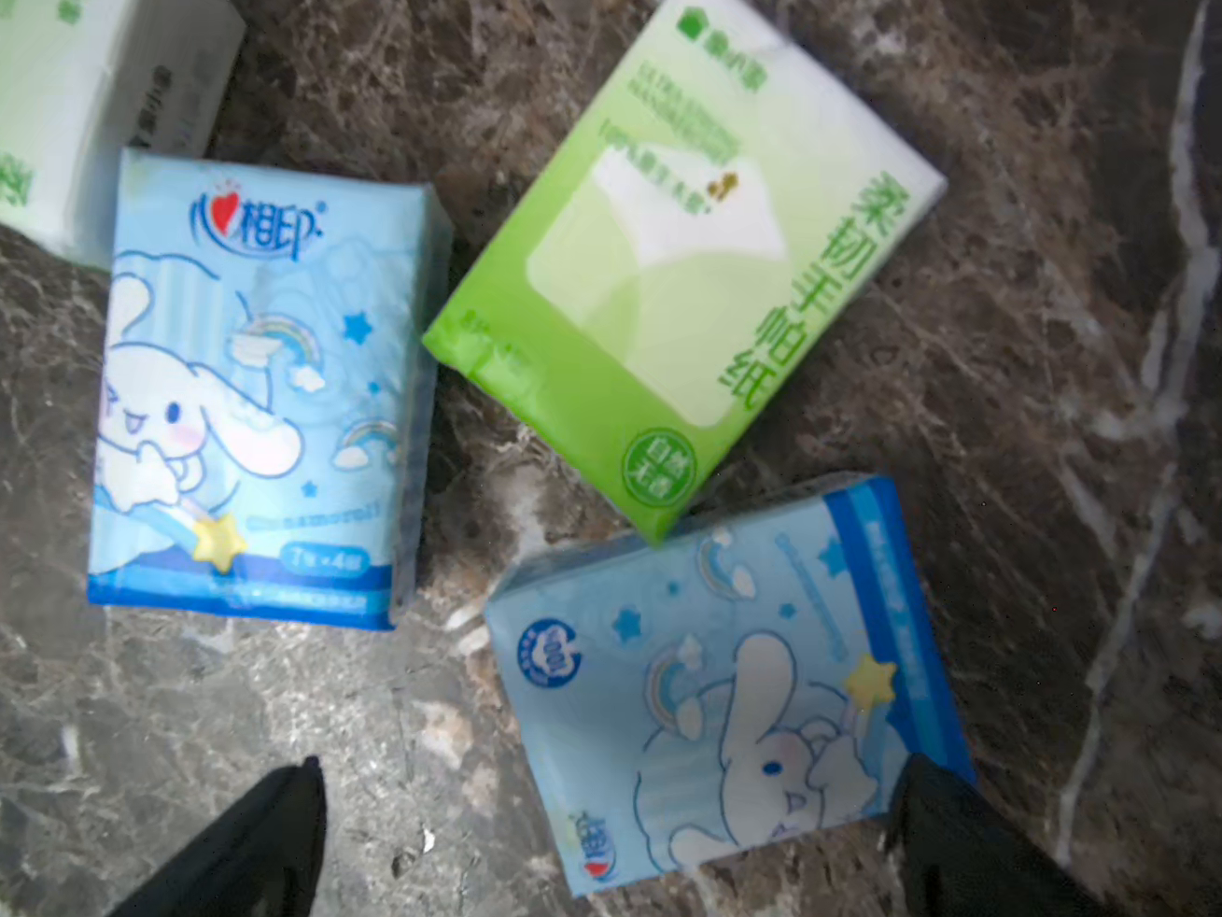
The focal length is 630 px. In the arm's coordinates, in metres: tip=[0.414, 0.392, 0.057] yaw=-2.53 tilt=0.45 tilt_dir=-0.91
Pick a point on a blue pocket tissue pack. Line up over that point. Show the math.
Blue pocket tissue pack: at (277, 274)
Where the gripper would land: (607, 750)
Error right in the image: about -0.056 m
Error up in the image: about 0.073 m
Image right, in the arm's axes = (cos(yaw), sin(yaw)) = (cos(-2.53), sin(-2.53)) = (-0.819, -0.574)
Image up, in the arm's axes = (-sin(yaw), cos(yaw)) = (0.574, -0.819)
Move = error right * image right + error up * image up = -0.056 * (-0.819, -0.574) + 0.073 * (0.574, -0.819) = (0.088, -0.028) m
New position = tip + move = (0.414, 0.392) + (0.088, -0.028) = (0.502, 0.364) m
Distance to move = sqrt(0.088^2 + (-0.028)^2) = 0.092 m
Lined up to begin with (within 0.02 m)? 0.092 >= 0.02, so no
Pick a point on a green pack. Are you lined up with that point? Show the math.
Green pack: at (725, 196)
Where the gripper would land: (607, 750)
Error right in the image: about 0.018 m
Error up in the image: about 0.084 m
Image right, in the arm's axes = (cos(yaw), sin(yaw)) = (cos(-2.53), sin(-2.53)) = (-0.819, -0.574)
Image up, in the arm's axes = (-sin(yaw), cos(yaw)) = (0.574, -0.819)
Move = error right * image right + error up * image up = 0.018 * (-0.819, -0.574) + 0.084 * (0.574, -0.819) = (0.033, -0.079) m
New position = tip + move = (0.414, 0.392) + (0.033, -0.079) = (0.447, 0.313) m
Distance to move = sqrt(0.033^2 + (-0.079)^2) = 0.086 m
Lined up (within 0.02 m)? 0.086 >= 0.02, so no
